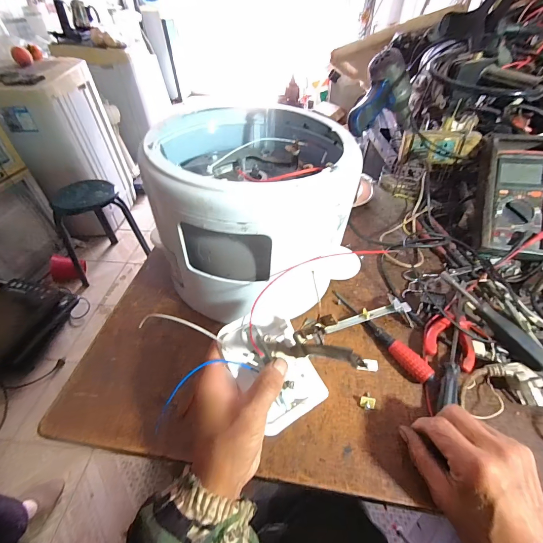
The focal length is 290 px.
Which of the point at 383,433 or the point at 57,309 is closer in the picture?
the point at 383,433

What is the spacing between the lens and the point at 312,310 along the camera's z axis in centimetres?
42.5

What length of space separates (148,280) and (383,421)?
0.367 meters

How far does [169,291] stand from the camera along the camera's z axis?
16.92 inches

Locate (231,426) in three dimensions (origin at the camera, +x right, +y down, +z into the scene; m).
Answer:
(-0.033, 0.130, 0.243)

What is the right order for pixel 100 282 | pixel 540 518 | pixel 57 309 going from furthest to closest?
pixel 100 282, pixel 57 309, pixel 540 518

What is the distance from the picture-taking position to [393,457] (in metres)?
0.300

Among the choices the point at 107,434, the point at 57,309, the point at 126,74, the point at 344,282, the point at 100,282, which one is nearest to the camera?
the point at 107,434

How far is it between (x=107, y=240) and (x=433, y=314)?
166.8 centimetres

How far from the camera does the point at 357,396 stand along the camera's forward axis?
0.341m

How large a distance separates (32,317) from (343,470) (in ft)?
4.369

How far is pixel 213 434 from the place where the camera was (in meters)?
0.249

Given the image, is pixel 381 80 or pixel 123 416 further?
pixel 381 80

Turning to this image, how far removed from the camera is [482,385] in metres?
0.356

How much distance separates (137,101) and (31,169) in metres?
0.858

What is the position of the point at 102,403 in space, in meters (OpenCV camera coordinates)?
(-0.187, 0.146, 0.322)

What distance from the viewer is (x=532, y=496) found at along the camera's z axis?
24.0 centimetres

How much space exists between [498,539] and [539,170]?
1.776 feet

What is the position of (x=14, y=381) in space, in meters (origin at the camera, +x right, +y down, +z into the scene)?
(-0.952, 0.408, 1.074)

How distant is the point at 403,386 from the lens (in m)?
0.352

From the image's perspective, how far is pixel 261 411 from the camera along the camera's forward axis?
0.251 meters

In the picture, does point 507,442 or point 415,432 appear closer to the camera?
point 507,442

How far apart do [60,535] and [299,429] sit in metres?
0.993
